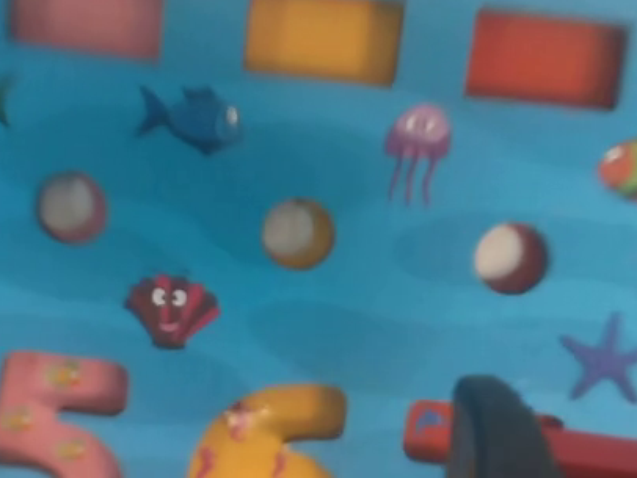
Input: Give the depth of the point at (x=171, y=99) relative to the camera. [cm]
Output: 17.0
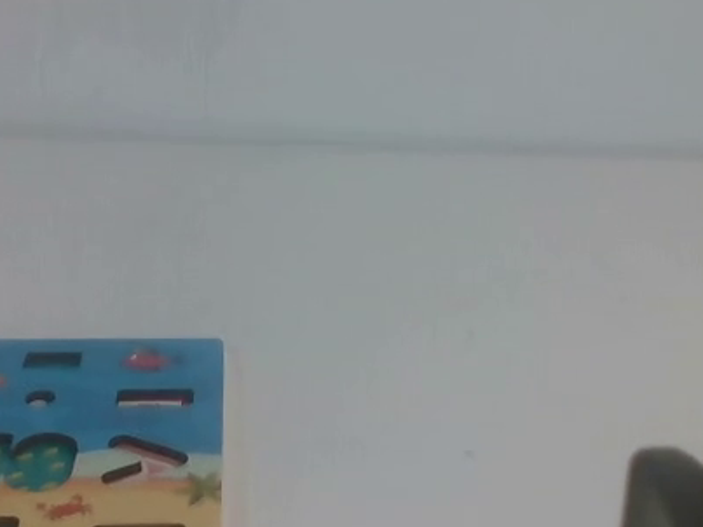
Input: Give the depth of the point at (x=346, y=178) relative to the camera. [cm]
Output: 69.5
